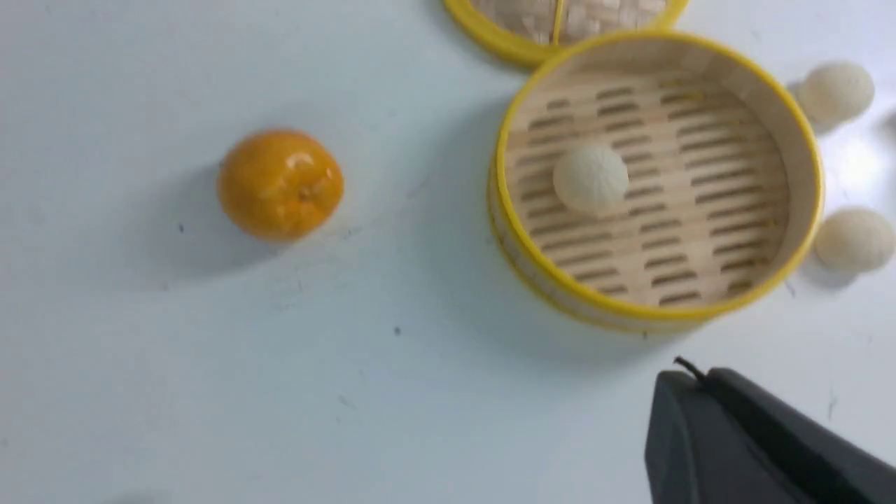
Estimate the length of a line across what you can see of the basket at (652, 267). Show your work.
Real size ~ 21.5 cm
Edges: (489, 182), (822, 182)
Size in pixels = 822 - 489 = 333 px
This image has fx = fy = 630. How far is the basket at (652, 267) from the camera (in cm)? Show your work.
Distance = focal length * real size / size in pixels = 630 * 21.5 / 333 = 40.7 cm
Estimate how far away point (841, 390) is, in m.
0.447
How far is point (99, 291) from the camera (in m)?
0.448
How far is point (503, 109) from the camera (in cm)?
50.3
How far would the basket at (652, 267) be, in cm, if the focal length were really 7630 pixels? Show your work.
Distance = focal length * real size / size in pixels = 7630 * 21.5 / 333 = 492.6 cm
